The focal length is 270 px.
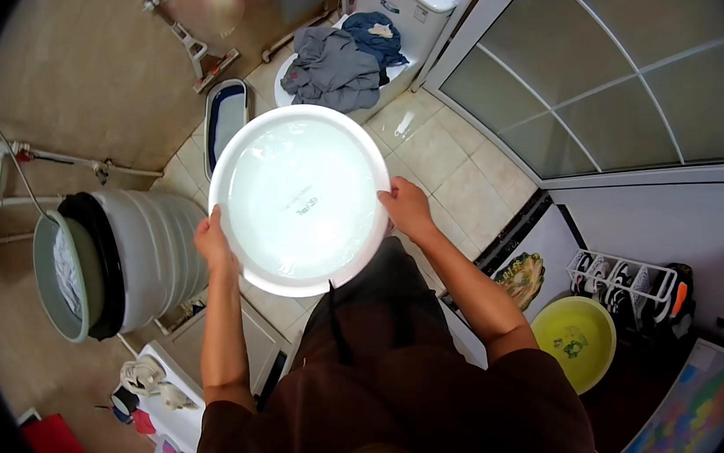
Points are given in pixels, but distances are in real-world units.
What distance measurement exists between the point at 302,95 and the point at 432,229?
730mm

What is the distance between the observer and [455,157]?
52.58 inches

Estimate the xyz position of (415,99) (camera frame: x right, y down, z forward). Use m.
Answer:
(0.289, -0.683, 1.332)

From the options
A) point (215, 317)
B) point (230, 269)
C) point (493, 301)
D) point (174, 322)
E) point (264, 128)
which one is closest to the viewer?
point (493, 301)

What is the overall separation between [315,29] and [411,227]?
29.48 inches

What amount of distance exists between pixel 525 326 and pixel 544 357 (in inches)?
2.78

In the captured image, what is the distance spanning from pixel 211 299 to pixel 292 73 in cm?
78.9

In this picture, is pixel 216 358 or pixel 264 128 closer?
pixel 216 358

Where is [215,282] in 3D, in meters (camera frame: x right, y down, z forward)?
(-0.247, 0.097, 0.402)

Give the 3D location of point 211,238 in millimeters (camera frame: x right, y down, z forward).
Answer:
(-261, 23, 419)

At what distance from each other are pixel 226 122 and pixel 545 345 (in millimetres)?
2416

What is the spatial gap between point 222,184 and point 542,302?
1.842 m

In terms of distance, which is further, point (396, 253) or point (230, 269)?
point (396, 253)

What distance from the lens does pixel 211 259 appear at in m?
0.412

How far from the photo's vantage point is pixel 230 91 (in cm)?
114.2

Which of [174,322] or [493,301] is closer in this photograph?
[493,301]

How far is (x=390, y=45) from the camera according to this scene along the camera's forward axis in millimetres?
757

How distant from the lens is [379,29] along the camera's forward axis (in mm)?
735

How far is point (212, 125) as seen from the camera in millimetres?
1192

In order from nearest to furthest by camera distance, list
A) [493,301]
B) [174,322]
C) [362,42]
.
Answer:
1. [493,301]
2. [362,42]
3. [174,322]

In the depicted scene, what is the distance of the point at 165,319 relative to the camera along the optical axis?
1.111 metres

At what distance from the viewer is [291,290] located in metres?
0.471

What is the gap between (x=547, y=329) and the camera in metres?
1.418
